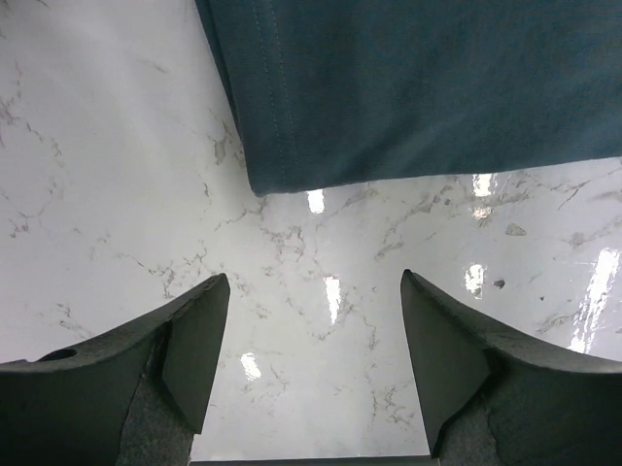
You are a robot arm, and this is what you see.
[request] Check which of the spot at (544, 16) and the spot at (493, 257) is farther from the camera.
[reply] the spot at (493, 257)
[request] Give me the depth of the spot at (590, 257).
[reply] about 18.9 centimeters
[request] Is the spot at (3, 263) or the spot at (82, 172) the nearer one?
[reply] the spot at (82, 172)
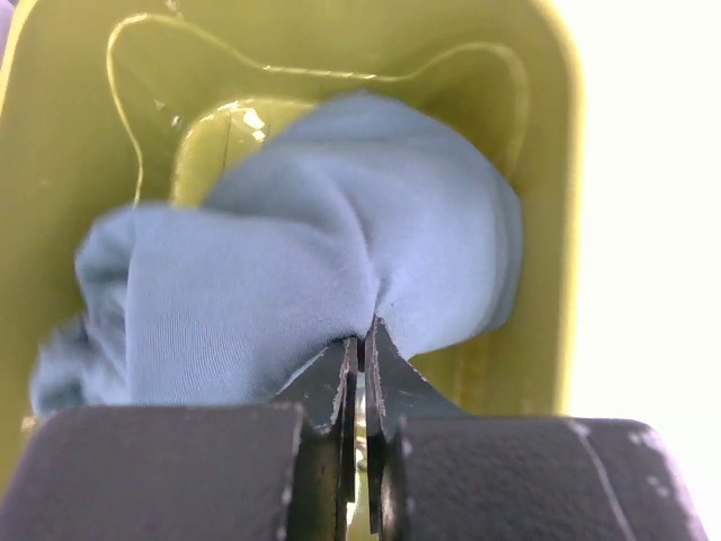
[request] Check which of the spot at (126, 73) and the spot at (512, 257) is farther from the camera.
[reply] the spot at (126, 73)
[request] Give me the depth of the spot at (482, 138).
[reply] about 26.5 centimeters
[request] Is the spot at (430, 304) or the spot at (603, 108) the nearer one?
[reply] the spot at (430, 304)
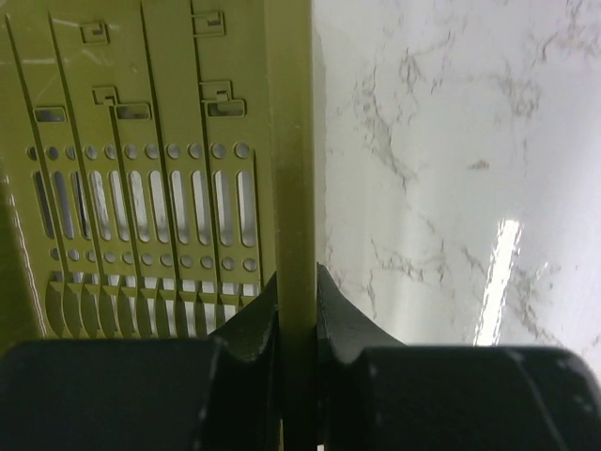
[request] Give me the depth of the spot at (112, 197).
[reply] about 24.6 centimeters
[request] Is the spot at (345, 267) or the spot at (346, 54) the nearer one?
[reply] the spot at (346, 54)
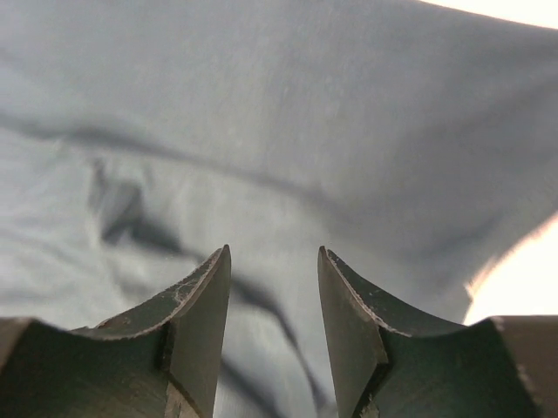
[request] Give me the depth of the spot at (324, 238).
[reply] about 19.6 centimeters
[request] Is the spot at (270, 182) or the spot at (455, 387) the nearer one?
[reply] the spot at (455, 387)
